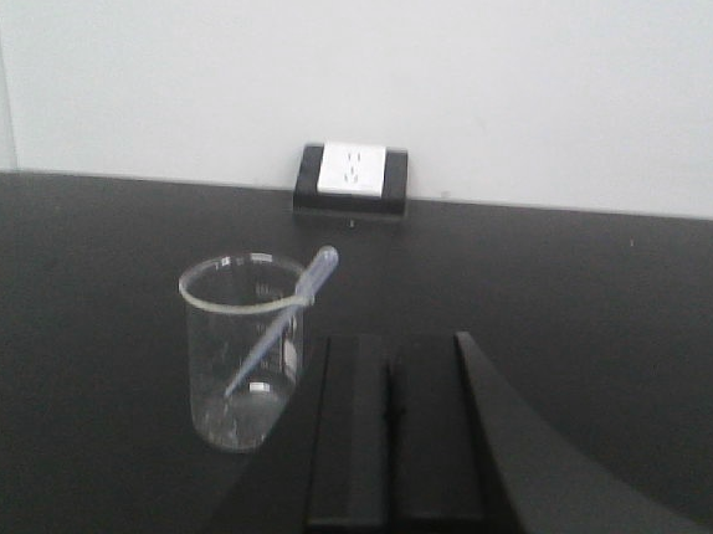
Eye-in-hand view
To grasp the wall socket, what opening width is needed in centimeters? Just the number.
8.7
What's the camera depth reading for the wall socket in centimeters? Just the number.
81.4
